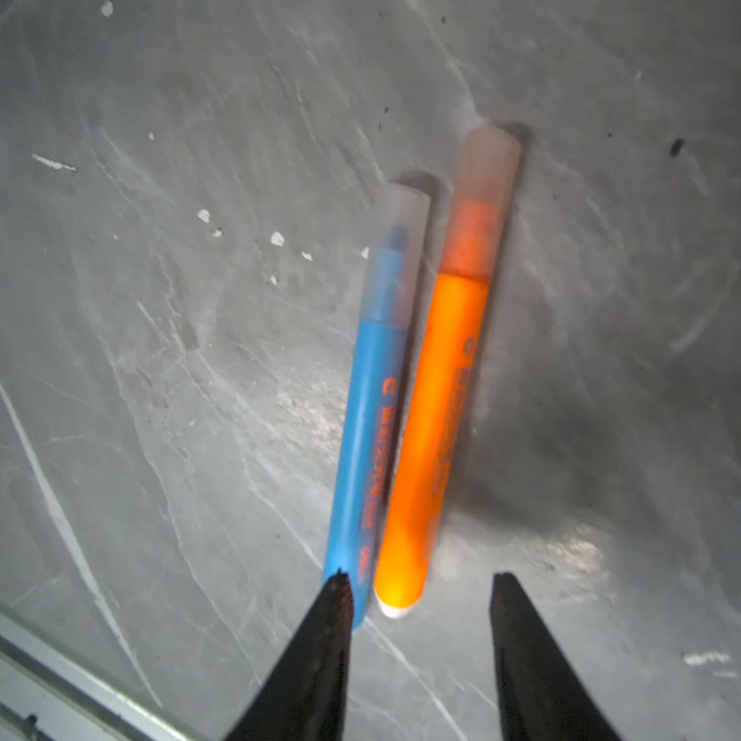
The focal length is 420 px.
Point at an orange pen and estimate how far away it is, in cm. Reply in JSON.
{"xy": [491, 152], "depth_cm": 11.3}
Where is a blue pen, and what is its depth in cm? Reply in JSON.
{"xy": [400, 209], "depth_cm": 11.5}
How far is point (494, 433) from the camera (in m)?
0.127
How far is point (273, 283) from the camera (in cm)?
13.6
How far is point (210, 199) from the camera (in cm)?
13.7
